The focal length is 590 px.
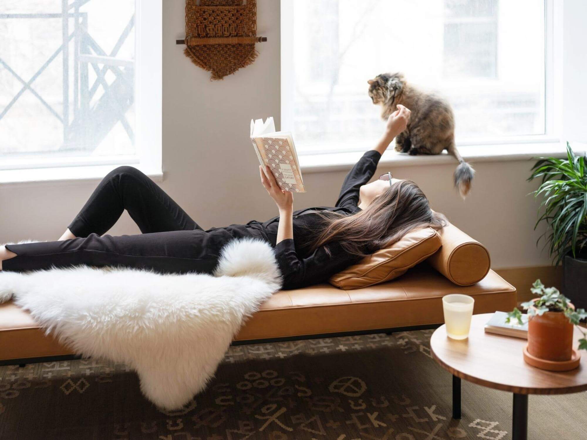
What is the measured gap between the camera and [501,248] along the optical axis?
10.1 feet

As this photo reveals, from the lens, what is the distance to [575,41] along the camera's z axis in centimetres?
314

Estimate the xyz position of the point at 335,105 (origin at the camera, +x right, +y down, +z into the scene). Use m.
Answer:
(0.23, -0.63, 3.20)

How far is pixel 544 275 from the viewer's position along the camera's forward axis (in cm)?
314

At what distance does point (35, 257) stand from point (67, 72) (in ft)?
4.06

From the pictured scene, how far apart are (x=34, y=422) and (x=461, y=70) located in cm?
270

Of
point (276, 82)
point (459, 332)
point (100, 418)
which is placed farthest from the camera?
point (276, 82)

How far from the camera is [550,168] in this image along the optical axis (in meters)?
3.00

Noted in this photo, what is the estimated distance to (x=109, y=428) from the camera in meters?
1.93

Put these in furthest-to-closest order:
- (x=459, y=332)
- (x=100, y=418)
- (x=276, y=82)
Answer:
(x=276, y=82), (x=100, y=418), (x=459, y=332)

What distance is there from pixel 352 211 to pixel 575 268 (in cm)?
116

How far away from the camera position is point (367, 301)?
1996 millimetres

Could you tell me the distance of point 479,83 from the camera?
3.32 meters

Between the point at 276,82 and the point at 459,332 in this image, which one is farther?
the point at 276,82

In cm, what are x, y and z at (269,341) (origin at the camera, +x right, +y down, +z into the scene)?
(-8, 41, 197)

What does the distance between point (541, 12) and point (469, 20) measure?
435 mm

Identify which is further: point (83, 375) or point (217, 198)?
point (217, 198)

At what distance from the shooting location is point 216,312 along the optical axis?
1854 mm

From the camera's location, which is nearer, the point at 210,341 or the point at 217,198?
the point at 210,341

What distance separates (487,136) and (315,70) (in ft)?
3.48

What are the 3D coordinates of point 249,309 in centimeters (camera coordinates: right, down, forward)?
(-14, 29, 191)

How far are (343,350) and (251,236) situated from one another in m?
0.66

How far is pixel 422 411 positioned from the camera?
2.01 meters
